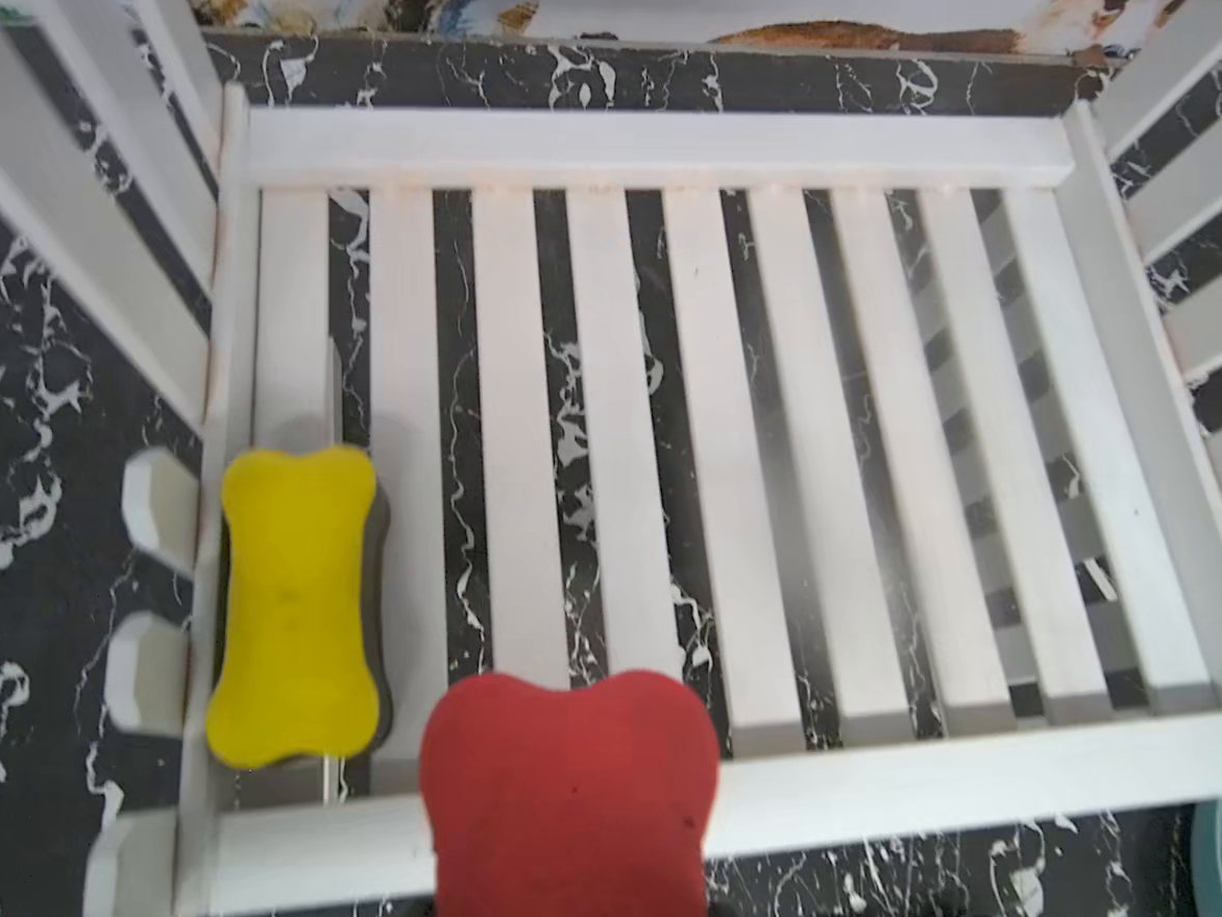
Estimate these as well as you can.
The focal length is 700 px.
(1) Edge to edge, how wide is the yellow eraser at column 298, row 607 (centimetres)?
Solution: 3.7 centimetres
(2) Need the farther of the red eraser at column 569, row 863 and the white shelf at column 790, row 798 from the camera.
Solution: the white shelf
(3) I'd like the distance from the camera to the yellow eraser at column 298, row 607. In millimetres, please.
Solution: 163 millimetres
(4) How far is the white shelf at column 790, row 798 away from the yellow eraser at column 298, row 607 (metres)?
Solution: 0.125 metres
